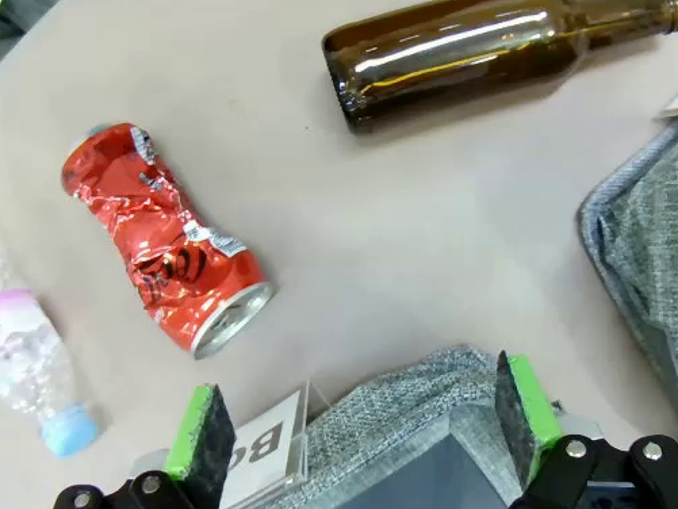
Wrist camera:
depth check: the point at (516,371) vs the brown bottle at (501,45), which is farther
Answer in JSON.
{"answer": "brown bottle at (501,45)"}

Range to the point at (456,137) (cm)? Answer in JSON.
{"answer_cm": 24.3}

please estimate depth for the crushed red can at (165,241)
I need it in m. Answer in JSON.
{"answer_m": 0.223}

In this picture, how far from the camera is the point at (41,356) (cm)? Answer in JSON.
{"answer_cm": 23.8}

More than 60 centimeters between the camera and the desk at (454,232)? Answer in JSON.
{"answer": false}

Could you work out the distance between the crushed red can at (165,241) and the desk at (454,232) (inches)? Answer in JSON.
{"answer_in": 5.5}

